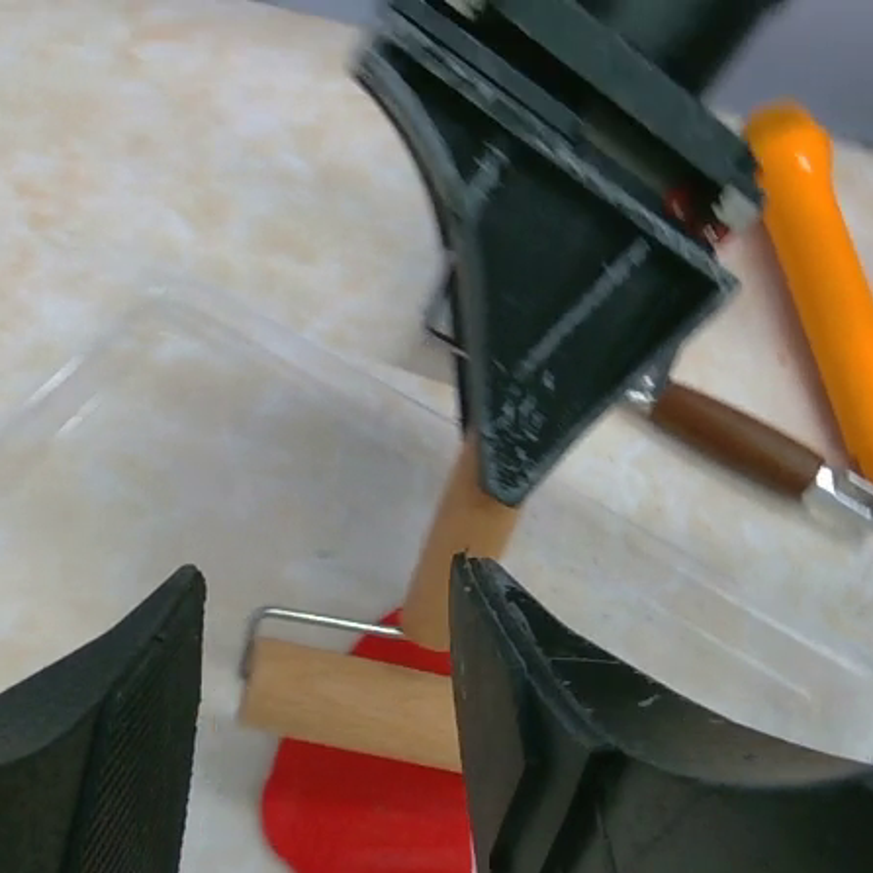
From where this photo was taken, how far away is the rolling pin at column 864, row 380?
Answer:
0.39 meters
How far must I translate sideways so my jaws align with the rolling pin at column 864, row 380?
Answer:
right: 0.25 meters
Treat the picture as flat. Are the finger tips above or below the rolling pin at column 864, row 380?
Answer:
below
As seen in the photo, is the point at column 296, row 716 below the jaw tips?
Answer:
yes
